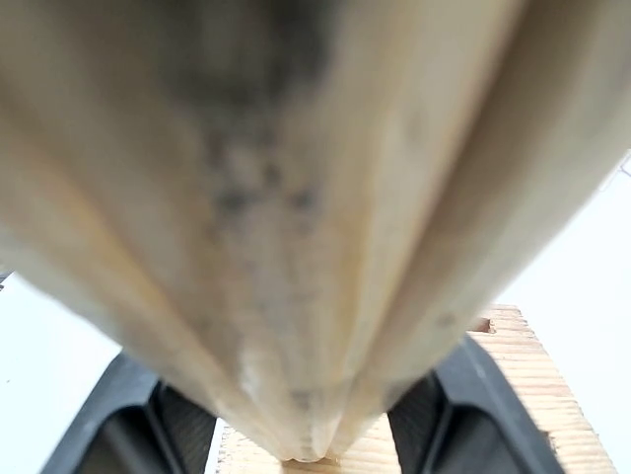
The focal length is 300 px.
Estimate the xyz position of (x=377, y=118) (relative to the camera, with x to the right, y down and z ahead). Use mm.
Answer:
(9, -17, 37)

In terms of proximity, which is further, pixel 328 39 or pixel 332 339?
pixel 332 339

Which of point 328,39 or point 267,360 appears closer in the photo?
point 328,39

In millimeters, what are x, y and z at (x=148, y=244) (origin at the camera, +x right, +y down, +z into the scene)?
(-24, -1, 45)

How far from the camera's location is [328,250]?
0.045 meters

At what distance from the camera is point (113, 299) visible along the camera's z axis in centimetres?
4.9

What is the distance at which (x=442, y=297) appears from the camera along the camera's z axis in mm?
51

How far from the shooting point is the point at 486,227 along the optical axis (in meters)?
0.046

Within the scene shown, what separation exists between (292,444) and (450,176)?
7.5cm

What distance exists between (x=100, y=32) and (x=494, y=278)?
67mm

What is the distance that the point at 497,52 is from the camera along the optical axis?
36 mm

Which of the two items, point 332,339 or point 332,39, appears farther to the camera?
point 332,339

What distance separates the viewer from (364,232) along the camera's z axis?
0.147 feet

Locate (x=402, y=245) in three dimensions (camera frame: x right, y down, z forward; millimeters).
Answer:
(15, -1, 47)

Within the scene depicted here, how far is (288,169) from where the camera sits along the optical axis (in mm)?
39

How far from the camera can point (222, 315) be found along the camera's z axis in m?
0.051

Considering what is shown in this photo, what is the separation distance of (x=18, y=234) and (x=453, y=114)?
2.45 inches

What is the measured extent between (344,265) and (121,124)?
3.5 cm

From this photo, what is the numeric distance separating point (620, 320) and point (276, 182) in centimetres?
36.3

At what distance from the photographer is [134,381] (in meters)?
0.056

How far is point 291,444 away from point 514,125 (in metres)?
0.083
